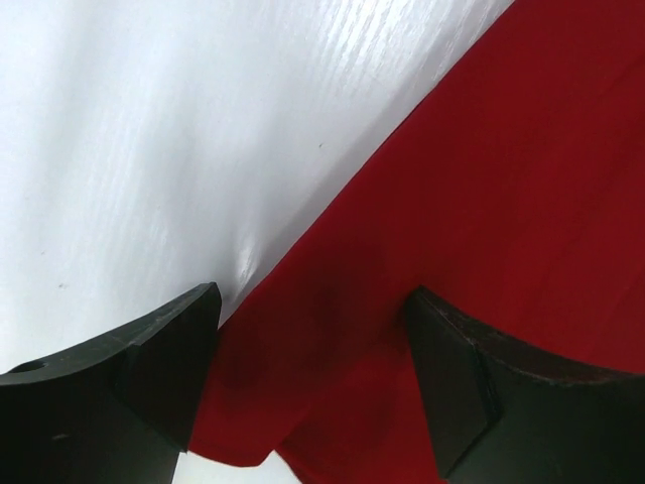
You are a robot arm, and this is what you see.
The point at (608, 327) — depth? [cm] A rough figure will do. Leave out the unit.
15
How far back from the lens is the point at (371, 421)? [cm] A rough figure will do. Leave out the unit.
15
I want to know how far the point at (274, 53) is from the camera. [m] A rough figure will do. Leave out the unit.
0.13
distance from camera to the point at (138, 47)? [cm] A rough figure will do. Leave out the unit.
13
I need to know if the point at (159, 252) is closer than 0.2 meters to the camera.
Yes.
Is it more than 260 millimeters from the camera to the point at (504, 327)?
No.
